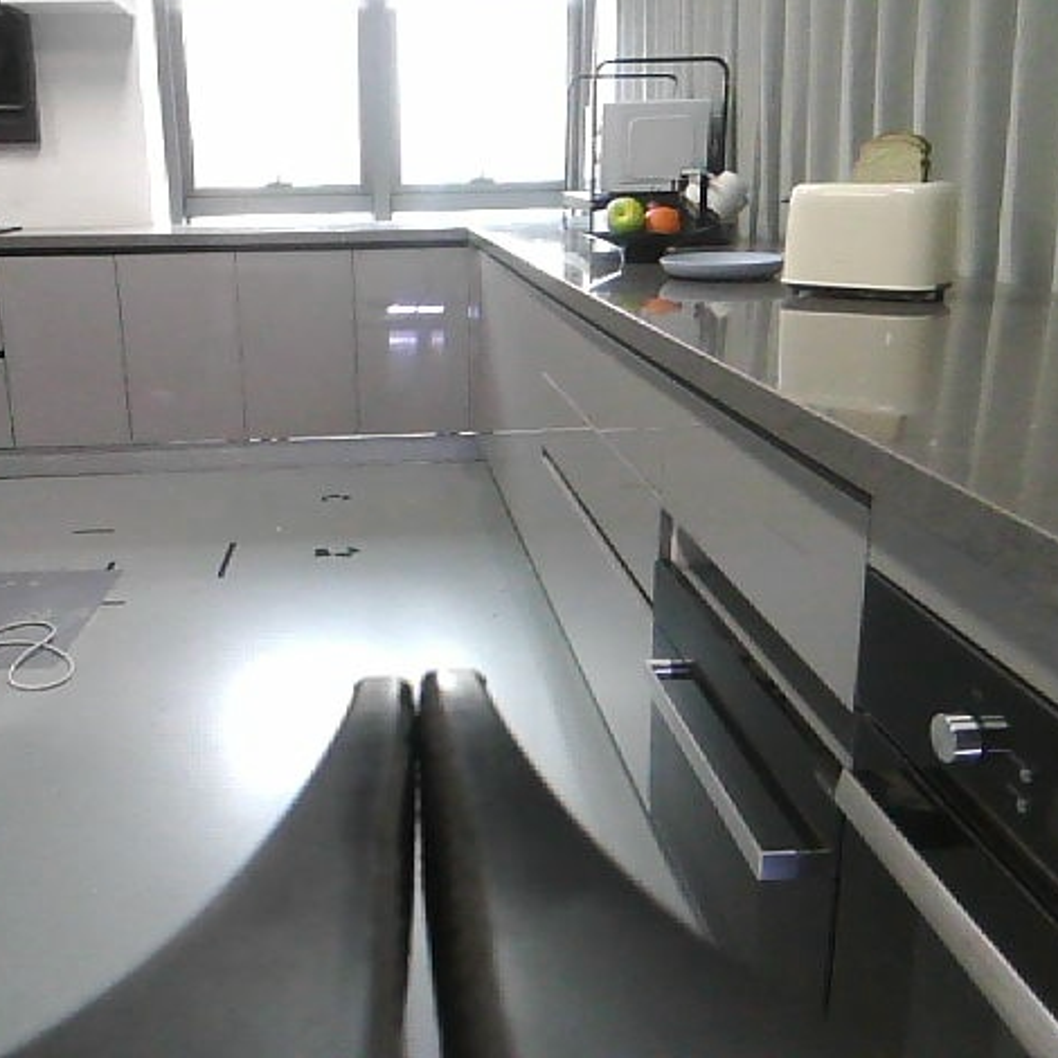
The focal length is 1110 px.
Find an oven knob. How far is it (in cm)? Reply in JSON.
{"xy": [962, 737], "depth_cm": 70.8}
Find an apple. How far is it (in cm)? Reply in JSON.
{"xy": [626, 212], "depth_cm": 221.7}
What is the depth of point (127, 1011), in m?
0.062
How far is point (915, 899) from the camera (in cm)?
74.5
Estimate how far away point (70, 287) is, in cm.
368.7
